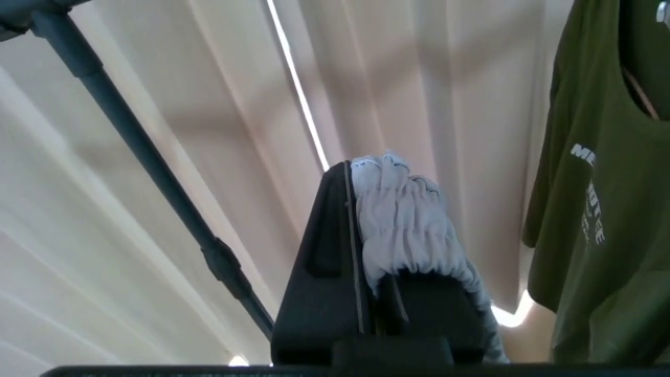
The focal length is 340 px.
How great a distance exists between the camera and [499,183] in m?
0.74

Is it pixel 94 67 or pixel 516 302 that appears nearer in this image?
pixel 94 67

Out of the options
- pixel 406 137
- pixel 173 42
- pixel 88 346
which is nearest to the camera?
pixel 173 42

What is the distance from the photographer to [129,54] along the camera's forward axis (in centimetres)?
48.0

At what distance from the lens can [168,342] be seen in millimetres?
1005

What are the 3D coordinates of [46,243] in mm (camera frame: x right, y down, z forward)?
(-575, 111, 704)

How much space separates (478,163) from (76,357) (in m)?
1.24

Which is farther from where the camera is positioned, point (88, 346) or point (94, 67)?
point (88, 346)

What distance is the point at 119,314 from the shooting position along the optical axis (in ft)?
2.88

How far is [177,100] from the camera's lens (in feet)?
1.78

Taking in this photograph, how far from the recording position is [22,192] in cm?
64.2

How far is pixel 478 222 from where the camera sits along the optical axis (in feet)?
2.77

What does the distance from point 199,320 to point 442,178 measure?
0.81 m

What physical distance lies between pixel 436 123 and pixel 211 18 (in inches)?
15.97

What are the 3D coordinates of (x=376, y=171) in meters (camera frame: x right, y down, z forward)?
(0.015, -0.006, 0.106)

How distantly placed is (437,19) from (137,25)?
0.44 m

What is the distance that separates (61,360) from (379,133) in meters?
1.15

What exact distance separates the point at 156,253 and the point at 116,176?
209mm

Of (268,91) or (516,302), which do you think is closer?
(268,91)

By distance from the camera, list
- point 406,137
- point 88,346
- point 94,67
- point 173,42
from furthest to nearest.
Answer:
point 88,346 > point 406,137 > point 173,42 > point 94,67

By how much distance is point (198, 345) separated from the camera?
1.07 meters

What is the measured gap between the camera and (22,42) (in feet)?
1.54

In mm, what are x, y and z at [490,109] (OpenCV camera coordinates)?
(304, -150, 640)
